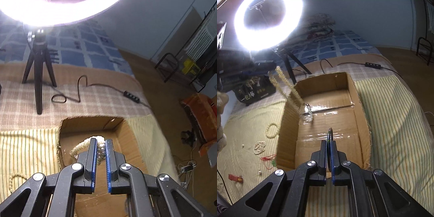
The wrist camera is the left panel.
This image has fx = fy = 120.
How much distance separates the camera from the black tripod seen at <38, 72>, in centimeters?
Around 23.8 cm.
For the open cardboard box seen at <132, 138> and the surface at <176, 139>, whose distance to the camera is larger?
The surface at <176, 139>, I'd say.
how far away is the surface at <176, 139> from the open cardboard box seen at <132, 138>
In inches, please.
38.9 in
